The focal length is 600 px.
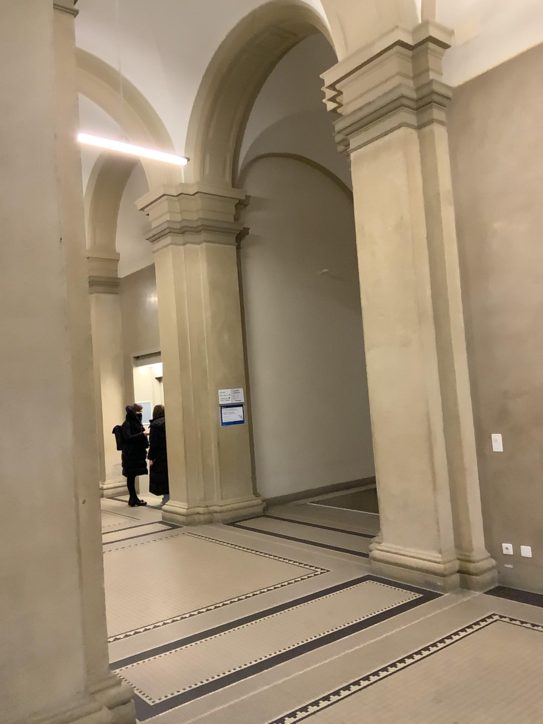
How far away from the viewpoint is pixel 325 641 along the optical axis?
3939 mm

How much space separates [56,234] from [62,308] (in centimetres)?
40

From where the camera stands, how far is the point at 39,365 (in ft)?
9.67

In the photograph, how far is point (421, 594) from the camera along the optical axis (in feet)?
15.3

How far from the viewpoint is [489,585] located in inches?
185

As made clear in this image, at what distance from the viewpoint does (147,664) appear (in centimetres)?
376

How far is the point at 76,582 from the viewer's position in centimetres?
300

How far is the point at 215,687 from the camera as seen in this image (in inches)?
135

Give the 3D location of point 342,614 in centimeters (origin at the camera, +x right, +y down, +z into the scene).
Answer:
(52, 189, 438)

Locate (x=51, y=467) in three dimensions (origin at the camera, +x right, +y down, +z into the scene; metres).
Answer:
(-1.07, 0.55, 2.93)

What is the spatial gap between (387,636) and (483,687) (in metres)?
0.80

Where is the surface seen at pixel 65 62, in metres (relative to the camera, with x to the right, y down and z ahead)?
(-1.10, -1.56, 3.21)

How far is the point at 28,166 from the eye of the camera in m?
3.02

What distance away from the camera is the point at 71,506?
2979 mm
